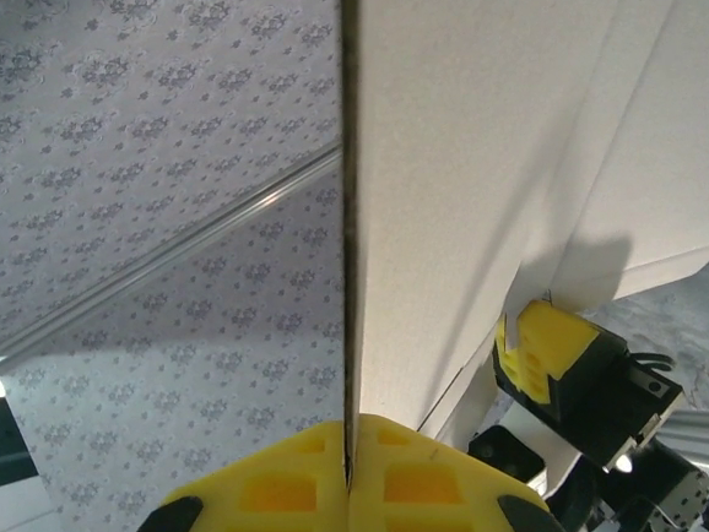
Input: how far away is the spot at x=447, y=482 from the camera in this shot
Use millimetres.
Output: About 70 mm.
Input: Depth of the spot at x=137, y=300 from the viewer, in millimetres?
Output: Depth: 903 mm.
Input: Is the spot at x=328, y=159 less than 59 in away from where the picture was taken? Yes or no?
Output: Yes
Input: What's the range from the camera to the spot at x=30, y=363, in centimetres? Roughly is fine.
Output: Estimated at 87 cm.
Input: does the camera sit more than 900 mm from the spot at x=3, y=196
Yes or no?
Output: No
